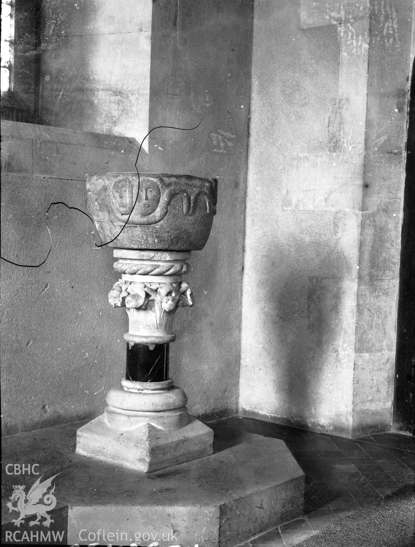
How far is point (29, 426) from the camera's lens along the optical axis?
9.93 ft

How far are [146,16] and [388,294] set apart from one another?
6.86 ft

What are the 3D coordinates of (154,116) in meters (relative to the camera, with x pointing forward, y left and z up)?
(3.39, 0.29, 0.85)

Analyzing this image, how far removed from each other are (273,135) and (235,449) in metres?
1.97

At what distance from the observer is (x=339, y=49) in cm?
364

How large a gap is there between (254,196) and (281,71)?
30.7 inches

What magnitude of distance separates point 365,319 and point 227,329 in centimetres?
85

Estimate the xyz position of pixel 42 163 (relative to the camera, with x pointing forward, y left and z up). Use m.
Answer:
(3.00, 0.79, 0.52)

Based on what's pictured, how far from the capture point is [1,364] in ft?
9.50

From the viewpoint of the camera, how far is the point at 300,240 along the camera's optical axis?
3.82m

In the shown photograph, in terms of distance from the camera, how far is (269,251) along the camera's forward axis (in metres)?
3.94

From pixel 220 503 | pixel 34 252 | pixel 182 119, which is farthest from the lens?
pixel 182 119

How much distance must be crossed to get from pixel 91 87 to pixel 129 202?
1342mm

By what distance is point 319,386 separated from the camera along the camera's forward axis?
149 inches

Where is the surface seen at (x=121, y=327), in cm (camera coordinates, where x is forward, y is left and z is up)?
(342, 47, -29)

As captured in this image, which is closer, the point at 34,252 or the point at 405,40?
the point at 34,252

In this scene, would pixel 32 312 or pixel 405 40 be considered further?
pixel 405 40

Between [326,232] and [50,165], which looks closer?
[50,165]

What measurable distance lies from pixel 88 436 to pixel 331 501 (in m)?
1.09

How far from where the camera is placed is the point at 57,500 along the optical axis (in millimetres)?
2219

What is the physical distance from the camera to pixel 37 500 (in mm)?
2186

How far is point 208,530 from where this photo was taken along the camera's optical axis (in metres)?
2.27

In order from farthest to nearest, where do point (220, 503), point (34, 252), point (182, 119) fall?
point (182, 119) > point (34, 252) > point (220, 503)
